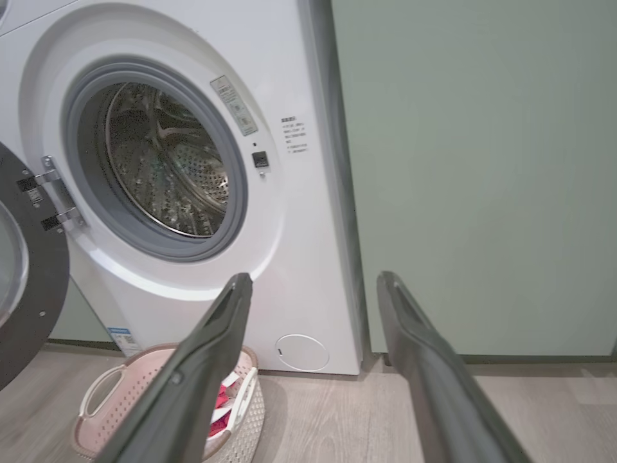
Find the distance between the surface at x=295, y=152 and the camera. Measure in inches. Number only. Answer: 18.0
As seen in the photo, which lies farther from the camera: the surface at x=90, y=332 or the surface at x=567, y=379? Answer: surface at x=90, y=332
The surface at x=328, y=251 is how far from the camera in inches? Number only. Answer: 20.4
Taking the surface at x=254, y=76 as the reference, how far behind it is the surface at x=7, y=194 in depth in inches? Number only. Answer: 3.4
